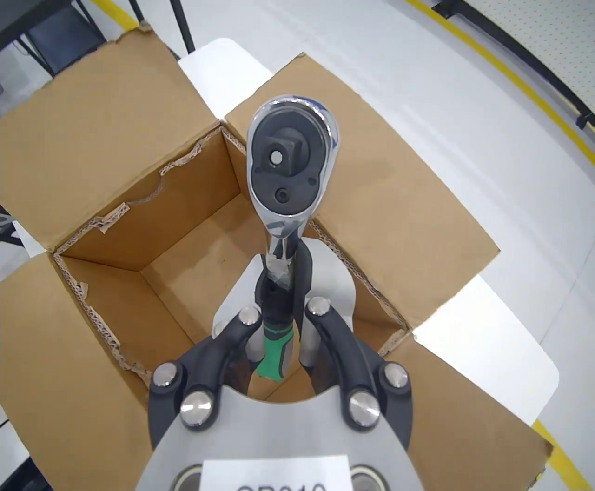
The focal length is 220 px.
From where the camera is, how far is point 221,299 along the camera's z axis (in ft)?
1.17

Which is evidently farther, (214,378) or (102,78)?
(102,78)

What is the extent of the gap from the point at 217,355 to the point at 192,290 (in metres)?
0.32

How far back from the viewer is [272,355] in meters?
0.14

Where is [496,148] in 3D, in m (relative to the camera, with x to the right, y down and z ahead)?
(1.161, -0.581, 1.191)

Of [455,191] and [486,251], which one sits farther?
[455,191]

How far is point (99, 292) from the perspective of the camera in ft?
0.80

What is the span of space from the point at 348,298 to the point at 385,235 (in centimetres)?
15.6

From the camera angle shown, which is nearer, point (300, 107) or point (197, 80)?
point (300, 107)

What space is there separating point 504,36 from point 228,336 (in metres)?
2.36

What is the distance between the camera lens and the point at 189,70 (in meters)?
0.46

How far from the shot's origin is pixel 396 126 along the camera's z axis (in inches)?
46.50

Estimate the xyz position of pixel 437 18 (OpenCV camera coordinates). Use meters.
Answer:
(1.017, -1.629, 1.382)

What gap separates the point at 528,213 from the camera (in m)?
1.12

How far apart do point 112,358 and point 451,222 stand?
1.137ft

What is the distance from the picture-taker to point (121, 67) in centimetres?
22.9

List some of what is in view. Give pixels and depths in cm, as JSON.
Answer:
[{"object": "ratchet wrench", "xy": [289, 159], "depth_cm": 8.2}]

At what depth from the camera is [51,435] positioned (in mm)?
173
